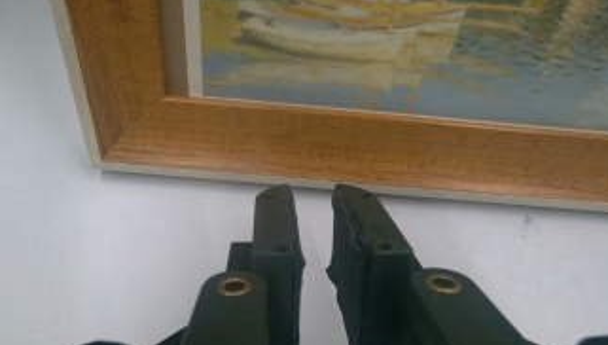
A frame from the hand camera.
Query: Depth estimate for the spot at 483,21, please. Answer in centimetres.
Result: Maybe 13.1 cm.
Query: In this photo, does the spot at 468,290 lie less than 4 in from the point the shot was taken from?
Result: Yes
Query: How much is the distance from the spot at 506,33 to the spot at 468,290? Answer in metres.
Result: Roughly 0.097 m in a straight line.
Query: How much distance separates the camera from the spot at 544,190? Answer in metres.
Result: I'd estimate 0.158 m.
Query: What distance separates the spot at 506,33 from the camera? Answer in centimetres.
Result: The spot at 506,33 sits about 13.4 cm away.
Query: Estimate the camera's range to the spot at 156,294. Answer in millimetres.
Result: I'd say 125 mm.
